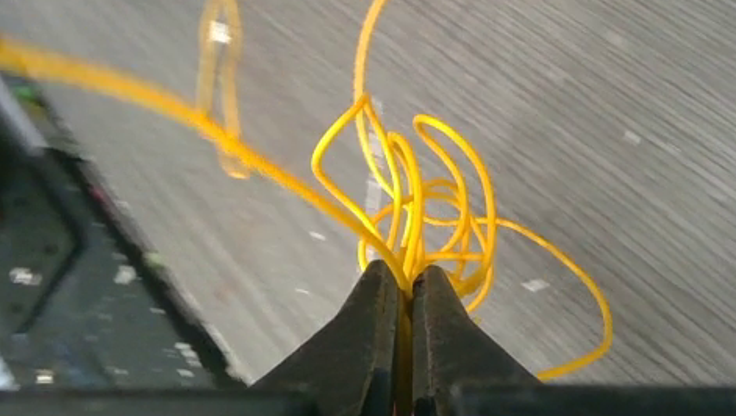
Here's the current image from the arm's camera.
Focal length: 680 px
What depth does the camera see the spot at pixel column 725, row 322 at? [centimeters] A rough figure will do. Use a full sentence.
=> The spot at pixel column 725, row 322 has a depth from the camera of 19 centimeters.
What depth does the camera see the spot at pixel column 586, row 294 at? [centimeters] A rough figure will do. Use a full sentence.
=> The spot at pixel column 586, row 294 has a depth from the camera of 22 centimeters.
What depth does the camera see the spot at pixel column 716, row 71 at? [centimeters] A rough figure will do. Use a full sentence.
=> The spot at pixel column 716, row 71 has a depth from the camera of 20 centimeters.
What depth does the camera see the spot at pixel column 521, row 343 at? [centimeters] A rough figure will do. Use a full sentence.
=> The spot at pixel column 521, row 343 has a depth from the camera of 23 centimeters.
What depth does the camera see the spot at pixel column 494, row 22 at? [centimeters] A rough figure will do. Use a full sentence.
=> The spot at pixel column 494, row 22 has a depth from the camera of 24 centimeters.
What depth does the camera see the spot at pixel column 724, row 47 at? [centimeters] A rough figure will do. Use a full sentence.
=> The spot at pixel column 724, row 47 has a depth from the camera of 20 centimeters.
